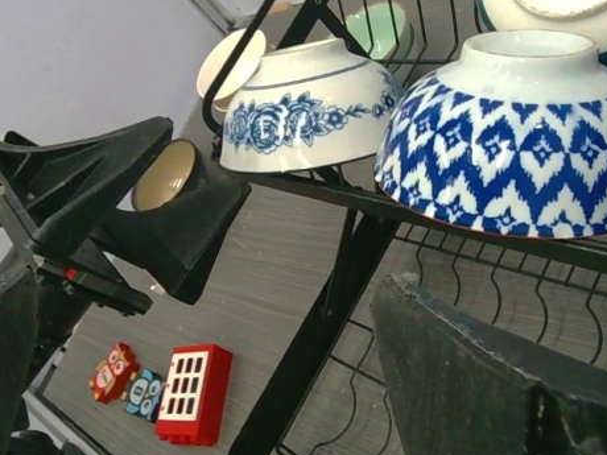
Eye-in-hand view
Measured point to point, the surface at <461, 294> and the surface at <176, 3> are 74.4 cm apart.
The surface at <111, 5> and the surface at <173, 28> sit about 12.4 cm from each other.
The segment joining the surface at <602, 417> and the surface at <247, 111> has a length of 25.9 cm.
In terms of distance to the camera, between the surface at <7, 422> and the surface at <173, 28> the larger belongs to the surface at <173, 28>.
For the surface at <602, 417> versus the surface at <461, 294>, closer to the camera is the surface at <602, 417>.
The distance between the lens and the surface at <111, 5> is 88.3 cm.
